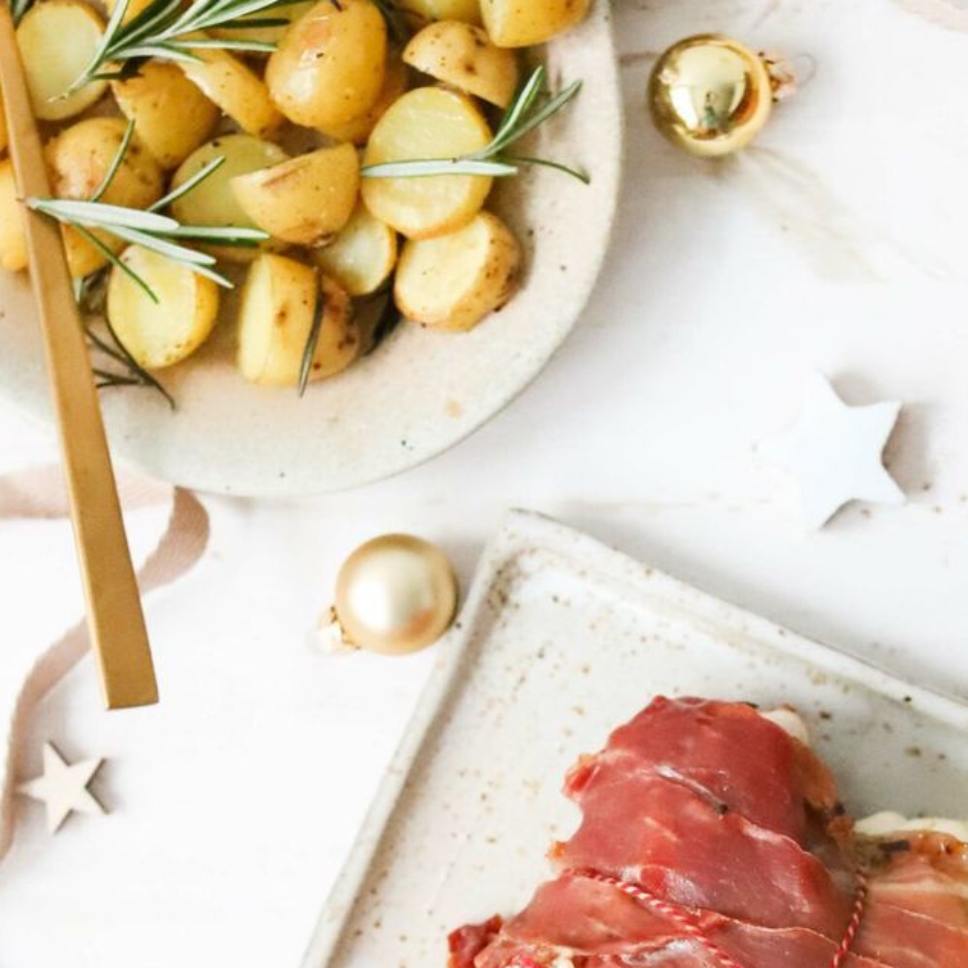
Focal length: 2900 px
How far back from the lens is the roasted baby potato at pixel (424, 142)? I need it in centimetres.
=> 75.1 cm
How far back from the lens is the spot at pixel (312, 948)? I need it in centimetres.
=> 79.1 cm
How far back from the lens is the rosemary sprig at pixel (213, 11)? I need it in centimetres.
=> 74.0 cm
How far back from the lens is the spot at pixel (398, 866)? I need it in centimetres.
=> 79.9 cm
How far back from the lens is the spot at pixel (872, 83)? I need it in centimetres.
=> 78.8 cm
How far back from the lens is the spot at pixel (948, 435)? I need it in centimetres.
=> 78.9 cm
